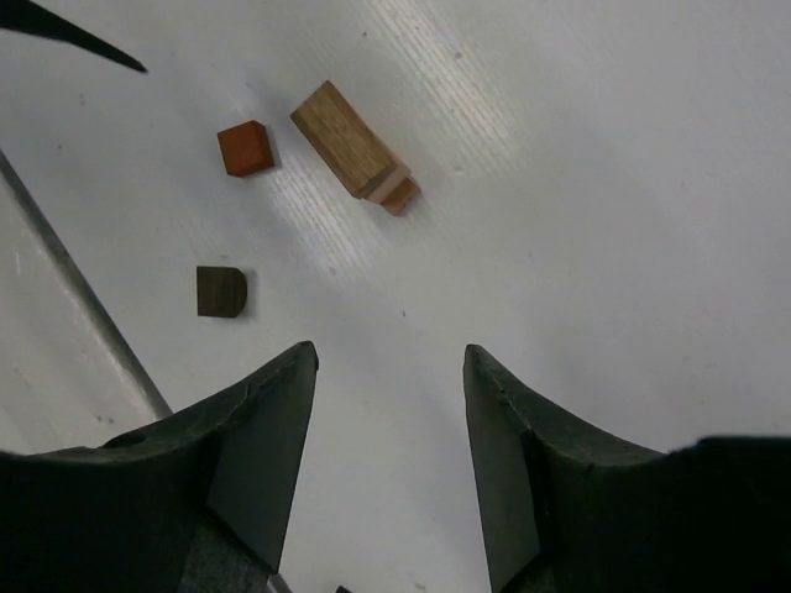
If you crop this photo from the bottom edge upward, is the dark brown wooden cube at pixel (220, 284) the last of the two to be cut away, compared with the reddish-orange wooden cube at pixel (245, 148)?
Answer:
no
From the camera's view, which way, right or left, would the dark brown wooden cube at pixel (220, 284) need to slide to meet the gripper?
Answer:
right
In a horizontally flipped, selfie-style version of this photo, is the dark brown wooden cube at pixel (220, 284) on the left or right?
Answer:
right
If the gripper needs to reach the reddish-orange wooden cube at pixel (245, 148), does it go left or right from the camera's viewpoint?
Answer:
left
If the camera turned away from the reddish-orange wooden cube at pixel (245, 148) by mistake, from which edge of the view would the reddish-orange wooden cube at pixel (245, 148) leave, right or left?
Answer:
left
